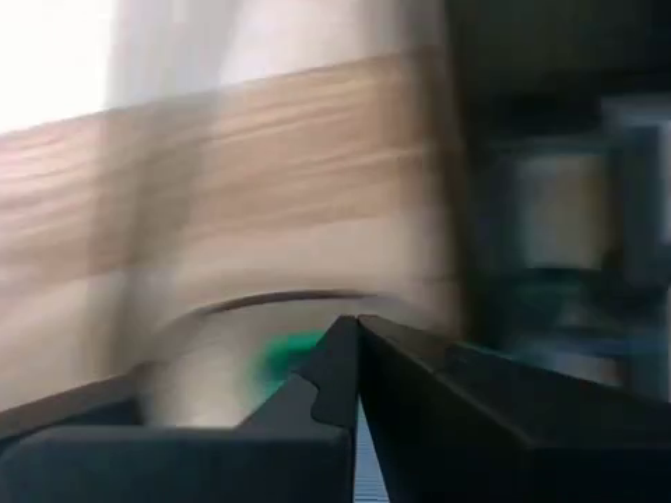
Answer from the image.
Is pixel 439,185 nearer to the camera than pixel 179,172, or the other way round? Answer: pixel 179,172
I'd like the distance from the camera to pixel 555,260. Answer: 14.7 centimeters
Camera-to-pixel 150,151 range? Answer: 11.7 centimeters
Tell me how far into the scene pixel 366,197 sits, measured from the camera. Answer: 14.0 centimeters
